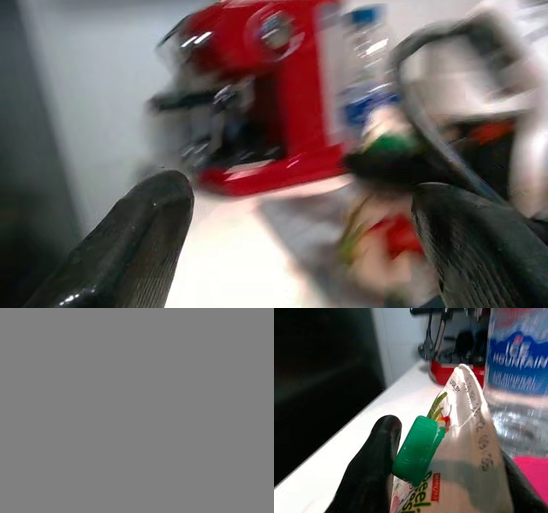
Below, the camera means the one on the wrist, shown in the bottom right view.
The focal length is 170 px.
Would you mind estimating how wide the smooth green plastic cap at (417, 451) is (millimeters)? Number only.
15
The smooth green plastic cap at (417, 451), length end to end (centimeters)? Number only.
3.2
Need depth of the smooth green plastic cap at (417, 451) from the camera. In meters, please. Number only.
0.078
